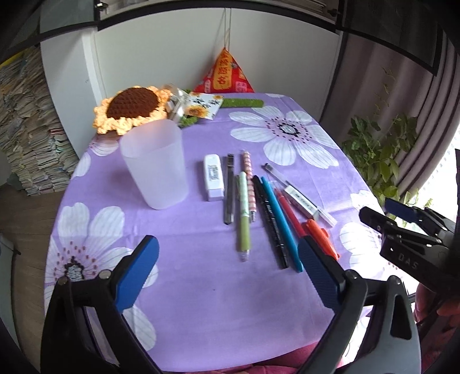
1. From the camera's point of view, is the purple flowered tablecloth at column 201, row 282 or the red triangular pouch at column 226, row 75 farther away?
the red triangular pouch
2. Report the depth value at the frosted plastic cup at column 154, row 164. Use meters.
0.167 meters
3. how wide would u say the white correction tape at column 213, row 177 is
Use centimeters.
2.6 centimeters
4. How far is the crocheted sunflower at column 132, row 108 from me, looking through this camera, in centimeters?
29.8 centimeters
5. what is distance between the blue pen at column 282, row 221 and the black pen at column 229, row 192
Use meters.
0.081 meters
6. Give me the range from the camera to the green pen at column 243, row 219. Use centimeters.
21.3 centimeters
